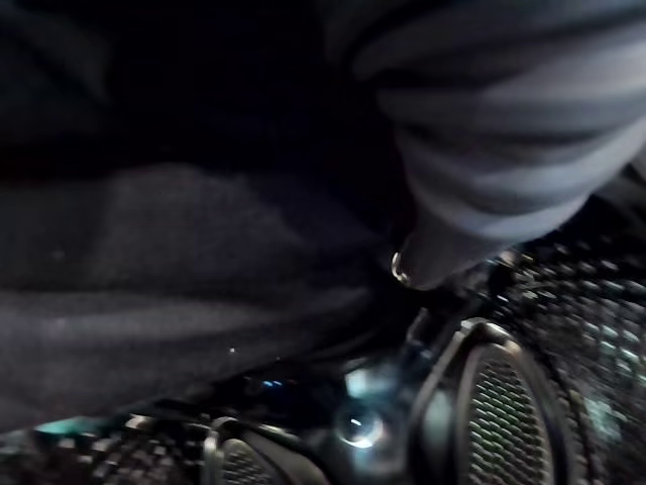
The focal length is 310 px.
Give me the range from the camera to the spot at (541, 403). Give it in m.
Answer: That's 0.068m.
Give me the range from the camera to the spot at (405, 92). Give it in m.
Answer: That's 0.067m.
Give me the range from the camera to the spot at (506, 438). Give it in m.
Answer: That's 0.072m.
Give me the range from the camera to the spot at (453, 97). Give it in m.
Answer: That's 0.062m.
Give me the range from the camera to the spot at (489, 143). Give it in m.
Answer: That's 0.067m.
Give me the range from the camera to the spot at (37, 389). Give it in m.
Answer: That's 0.106m.
